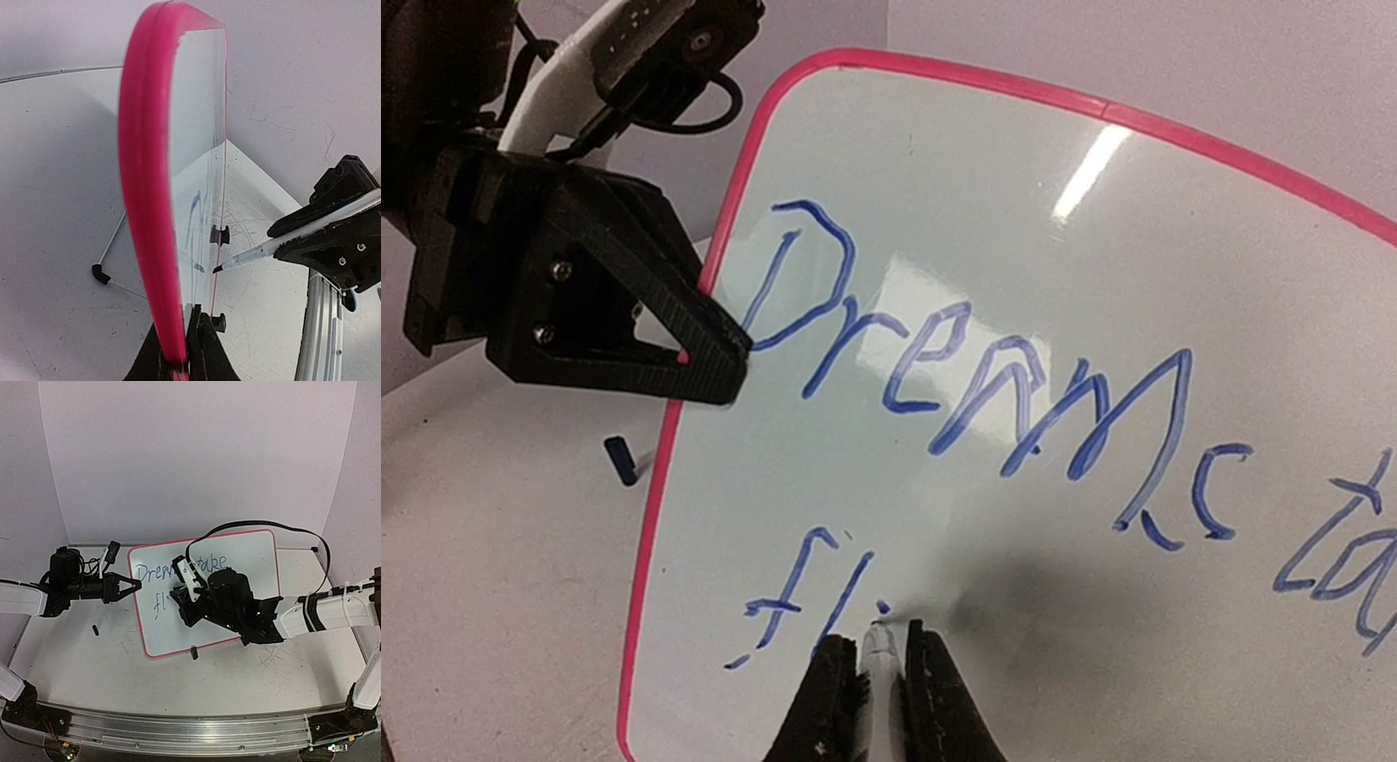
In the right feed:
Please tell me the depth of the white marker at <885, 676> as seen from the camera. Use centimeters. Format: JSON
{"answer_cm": 8}
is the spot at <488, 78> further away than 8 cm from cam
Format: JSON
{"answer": true}
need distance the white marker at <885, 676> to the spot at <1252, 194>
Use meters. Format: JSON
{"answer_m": 0.13}
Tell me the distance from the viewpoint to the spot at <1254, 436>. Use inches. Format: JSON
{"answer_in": 4}
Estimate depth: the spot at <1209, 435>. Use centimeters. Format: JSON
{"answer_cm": 11}
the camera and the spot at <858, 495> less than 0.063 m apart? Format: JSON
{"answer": false}
